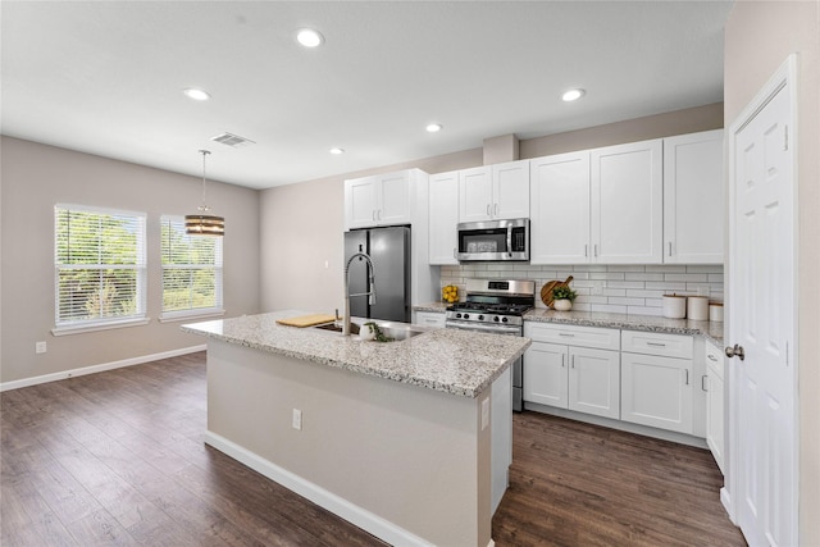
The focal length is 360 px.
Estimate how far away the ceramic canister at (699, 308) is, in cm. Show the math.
Opposite edges: (697, 295), (697, 321)
Real span ≈ 20.8 cm
Span in the image = 321 − 295 = 26 px
Depth = focal length × real span / span in the image = 360 × 20.8 / 26 = 288.0 cm
